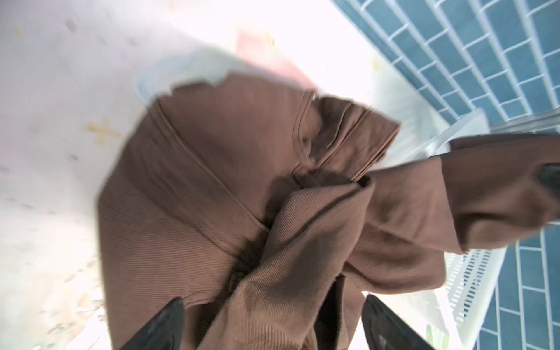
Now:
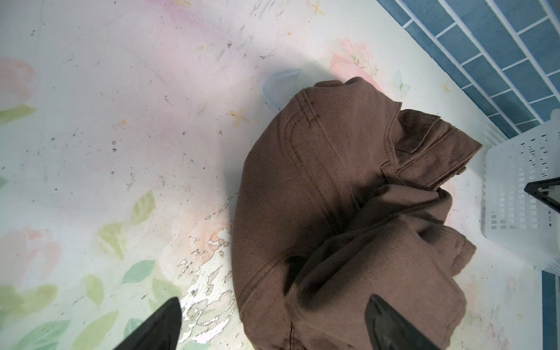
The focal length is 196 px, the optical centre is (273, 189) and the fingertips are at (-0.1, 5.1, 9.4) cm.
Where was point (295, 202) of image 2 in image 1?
[176, 244]
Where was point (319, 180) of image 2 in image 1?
[202, 210]
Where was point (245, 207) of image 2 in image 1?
[107, 265]
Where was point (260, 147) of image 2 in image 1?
[111, 182]
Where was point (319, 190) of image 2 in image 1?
[207, 222]
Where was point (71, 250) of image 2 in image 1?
out of view
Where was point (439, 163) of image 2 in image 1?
[357, 153]
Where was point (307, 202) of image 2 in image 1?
[194, 239]
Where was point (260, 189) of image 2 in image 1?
[121, 239]
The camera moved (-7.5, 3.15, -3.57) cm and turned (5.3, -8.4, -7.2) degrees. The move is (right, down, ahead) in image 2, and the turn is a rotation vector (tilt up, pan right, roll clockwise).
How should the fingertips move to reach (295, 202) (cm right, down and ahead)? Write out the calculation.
Match in image 1: (176, 244)
Lens distortion: small
Corrected for the turn = (176, 244) rotated by (-5.3, 8.4, 7.2) degrees = (201, 249)
Disparity in x = 201 − 295 = -94 px
Pixels from centre = 201 − 273 = -72 px
Depth = (focal length × move right − pixels from centre × move ahead) ÷ disparity = (196 × (-7.5) − (-72) × (-3.57)) ÷ (-94) = (-1470 − 257.04) ÷ (-94) = -1727.04 ÷ (-94) = 18.4 cm
Right of the camera = (x − centre x) × depth ÷ focal length = (295 − 273) × 18.4 ÷ 196 = 2.1 cm
Down from the camera = (y − centre y) × depth ÷ focal length = (202 − 189) × 18.4 ÷ 196 = 1.2 cm
From the fingertips = (right, down, depth) − fingertips = (2.1, 1.2, 18.4) − (-0.1, 5.1, 9.4) = (2.2, -3.9, 9.0) cm
Between the fingers? no
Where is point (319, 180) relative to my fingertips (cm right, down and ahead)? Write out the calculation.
Match in image 1: (202, 210)
Lens distortion: small
Corrected for the turn = (202, 210) rotated by (-5.3, 8.4, 7.2) degrees = (229, 220)
Disparity in x = 229 − 319 = -90 px
Pixels from centre = 229 − 273 = -44 px
Depth = (focal length × move right − pixels from centre × move ahead) ÷ disparity = (196 × (-7.5) − (-44) × (-3.57)) ÷ (-90) = (-1470 − 157.08) ÷ (-90) = -1627.08 ÷ (-90) = 18.1 cm
Right of the camera = (x − centre x) × depth ÷ focal length = (319 − 273) × 18.1 ÷ 196 = 4.2 cm
Down from the camera = (y − centre y) × depth ÷ focal length = (180 − 189) × 18.1 ÷ 196 = -0.8 cm
From the fingertips = (right, down, depth) − fingertips = (4.2, -0.8, 18.1) − (-0.1, 5.1, 9.4) = (4.3, -5.9, 8.7) cm
Between the fingers? no
